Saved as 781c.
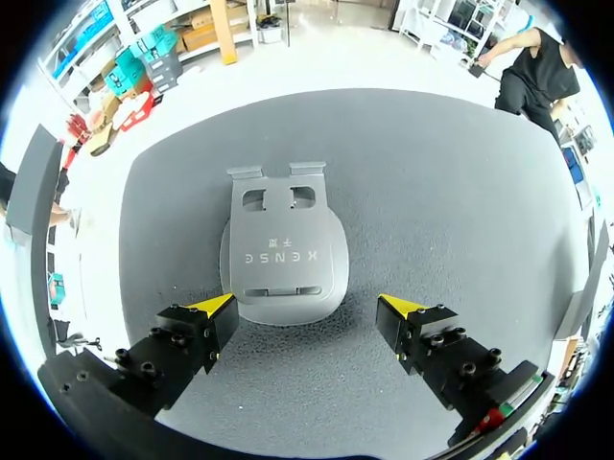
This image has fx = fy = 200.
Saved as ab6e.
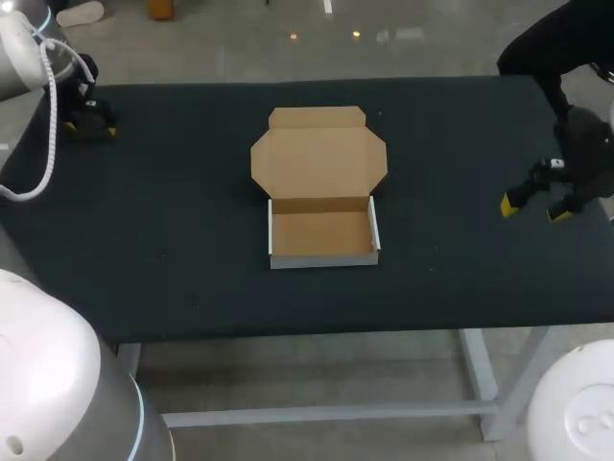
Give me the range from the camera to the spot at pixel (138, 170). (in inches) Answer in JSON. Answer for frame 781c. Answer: {"result_in": 5.6}
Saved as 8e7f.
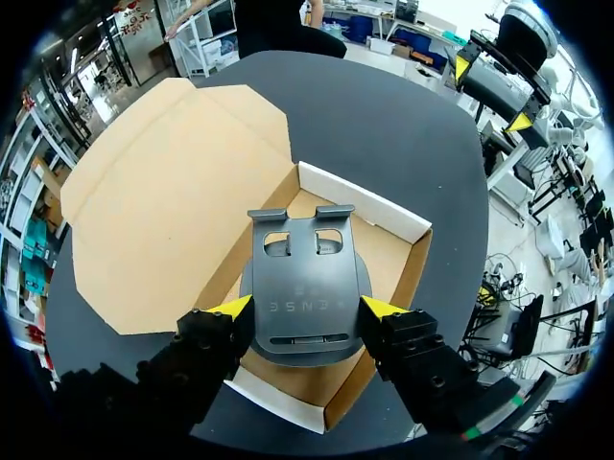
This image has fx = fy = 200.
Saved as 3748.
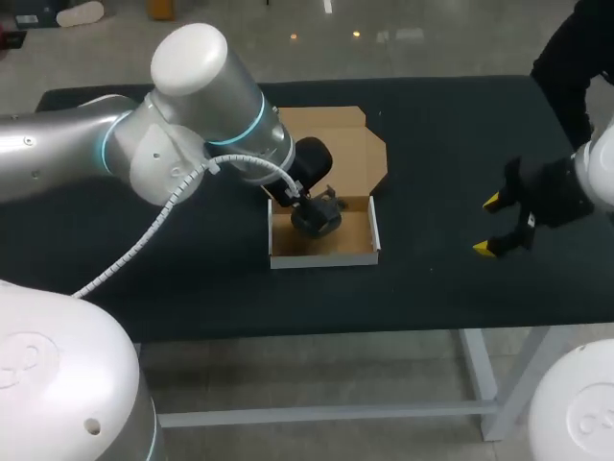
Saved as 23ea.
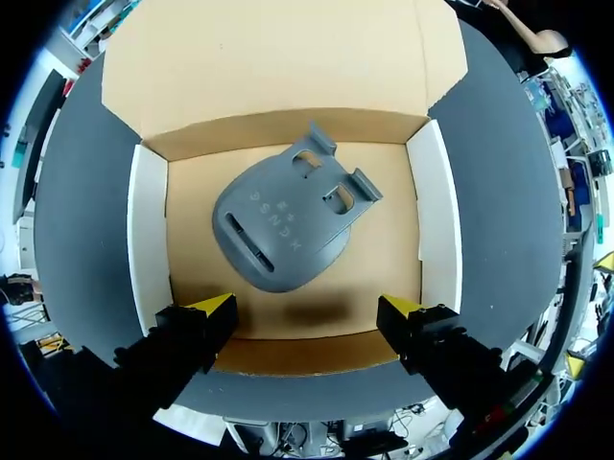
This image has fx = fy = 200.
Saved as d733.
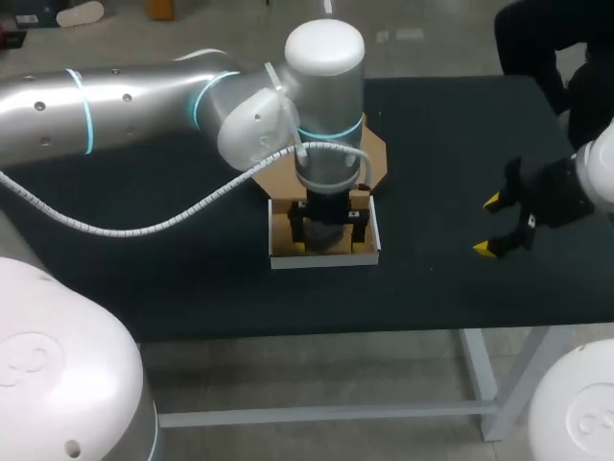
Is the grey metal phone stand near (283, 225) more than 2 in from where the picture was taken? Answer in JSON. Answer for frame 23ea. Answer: {"result": true}
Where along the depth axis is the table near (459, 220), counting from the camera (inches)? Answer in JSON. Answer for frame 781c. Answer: {"result_in": 5.4}
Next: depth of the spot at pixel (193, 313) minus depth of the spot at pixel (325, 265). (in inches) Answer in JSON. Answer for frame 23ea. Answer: {"result_in": -1.7}
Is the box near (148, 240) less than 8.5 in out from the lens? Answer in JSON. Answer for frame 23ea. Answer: {"result": true}
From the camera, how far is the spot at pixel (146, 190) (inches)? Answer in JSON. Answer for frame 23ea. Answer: {"result_in": 4.2}
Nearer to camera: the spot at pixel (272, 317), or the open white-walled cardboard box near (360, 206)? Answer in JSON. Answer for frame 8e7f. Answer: {"result": "spot at pixel (272, 317)"}
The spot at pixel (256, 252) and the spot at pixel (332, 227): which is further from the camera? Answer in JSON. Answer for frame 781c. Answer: {"result": "spot at pixel (332, 227)"}
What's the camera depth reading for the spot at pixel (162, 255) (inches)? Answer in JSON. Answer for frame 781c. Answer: {"result_in": 4.9}
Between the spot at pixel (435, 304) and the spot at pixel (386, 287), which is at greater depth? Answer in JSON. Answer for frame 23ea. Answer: {"result": "spot at pixel (386, 287)"}
